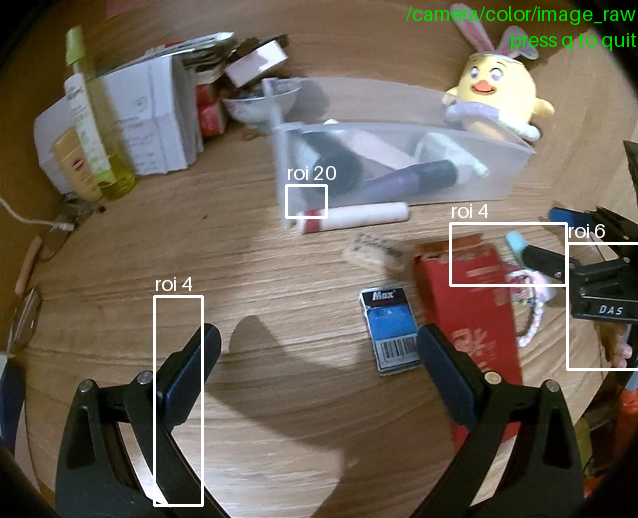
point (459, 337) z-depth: 11 cm
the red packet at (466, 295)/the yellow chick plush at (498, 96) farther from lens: the yellow chick plush
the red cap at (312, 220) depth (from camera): 16 cm
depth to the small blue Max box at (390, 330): 12 cm
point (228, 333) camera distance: 13 cm
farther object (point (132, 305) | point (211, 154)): point (211, 154)
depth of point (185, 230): 17 cm
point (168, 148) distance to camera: 20 cm
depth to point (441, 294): 12 cm
